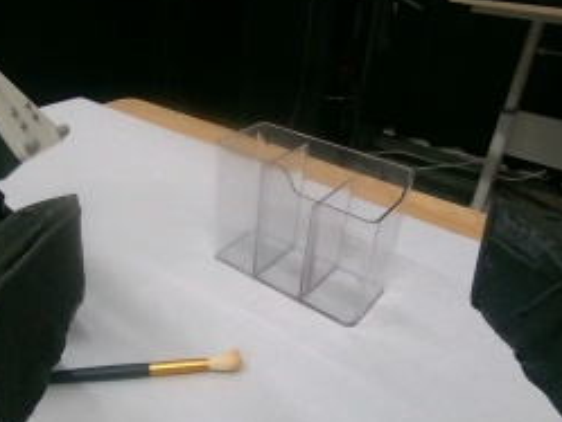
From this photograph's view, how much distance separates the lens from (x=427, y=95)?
7.362 ft

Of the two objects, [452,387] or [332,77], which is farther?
[332,77]

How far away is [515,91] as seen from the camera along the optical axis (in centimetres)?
156.6

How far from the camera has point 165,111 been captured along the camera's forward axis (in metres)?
0.74

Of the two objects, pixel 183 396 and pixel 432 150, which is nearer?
pixel 183 396

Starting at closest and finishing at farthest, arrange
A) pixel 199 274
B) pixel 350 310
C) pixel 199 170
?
1. pixel 350 310
2. pixel 199 274
3. pixel 199 170

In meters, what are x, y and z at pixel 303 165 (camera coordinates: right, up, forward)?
(0.016, 0.035, 0.378)

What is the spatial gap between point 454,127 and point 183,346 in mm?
2149

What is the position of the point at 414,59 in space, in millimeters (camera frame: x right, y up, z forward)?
(574, 661, 2194)

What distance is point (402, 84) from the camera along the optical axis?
2273mm

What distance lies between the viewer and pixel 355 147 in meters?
1.95

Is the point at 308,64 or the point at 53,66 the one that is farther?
the point at 308,64

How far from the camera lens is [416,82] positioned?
223.7cm

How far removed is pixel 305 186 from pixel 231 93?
1.30m

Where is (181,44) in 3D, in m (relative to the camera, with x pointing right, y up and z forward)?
(-0.328, 0.551, 1.580)

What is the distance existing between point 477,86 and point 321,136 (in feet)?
2.50

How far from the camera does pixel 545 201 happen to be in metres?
1.96

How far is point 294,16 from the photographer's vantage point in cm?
152.7

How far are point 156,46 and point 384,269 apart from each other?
1.43 meters

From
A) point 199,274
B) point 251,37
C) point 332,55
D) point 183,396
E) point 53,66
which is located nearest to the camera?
point 183,396

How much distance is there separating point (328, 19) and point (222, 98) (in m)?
0.42

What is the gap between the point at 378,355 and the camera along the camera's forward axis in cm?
32.7

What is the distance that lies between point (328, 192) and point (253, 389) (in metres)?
0.15
